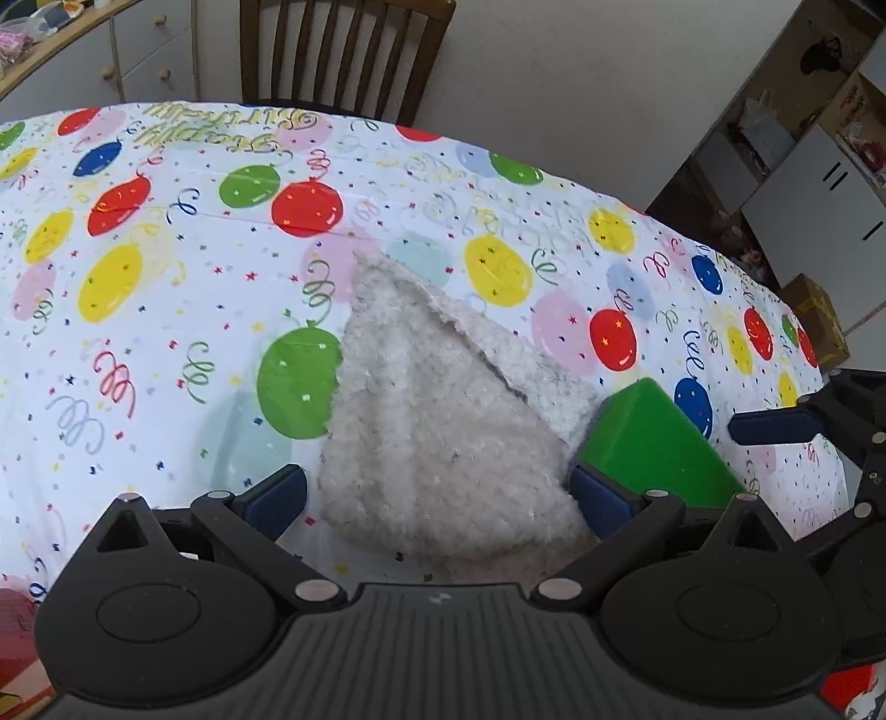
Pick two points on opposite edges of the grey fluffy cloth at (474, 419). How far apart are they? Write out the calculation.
Real size: about 10.4 cm
Opposite edges: (334, 395), (584, 438)
Size in the image = sqrt((584 - 334)^2 + (438 - 395)^2) = 254 px
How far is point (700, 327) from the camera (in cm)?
25.1
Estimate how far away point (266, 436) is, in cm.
15.3
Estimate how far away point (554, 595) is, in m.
0.056
